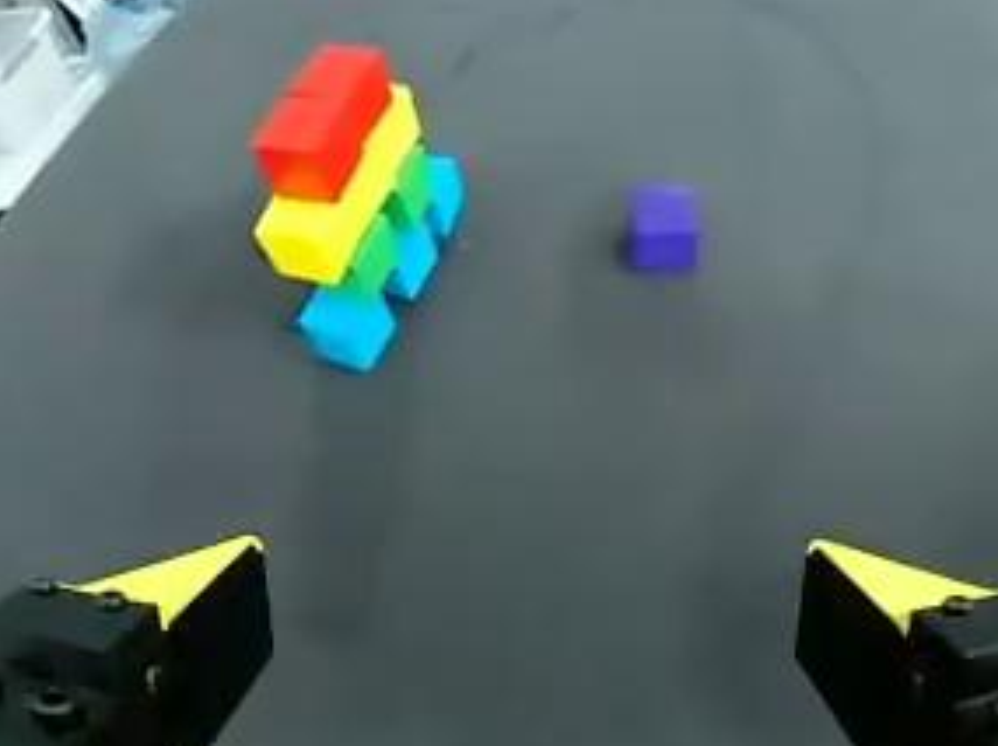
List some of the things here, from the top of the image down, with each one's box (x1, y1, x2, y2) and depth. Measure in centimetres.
red block: [252, 46, 389, 200], 26.3 cm
yellow block: [256, 84, 420, 287], 27.9 cm
green block: [385, 147, 431, 228], 33.3 cm
blue block: [427, 154, 466, 242], 37.0 cm
purple cube: [627, 186, 700, 273], 33.3 cm
green block: [340, 214, 399, 298], 31.9 cm
blue block: [385, 224, 438, 301], 34.9 cm
blue block: [298, 287, 396, 371], 32.2 cm
yellow block: [809, 539, 998, 630], 8.2 cm

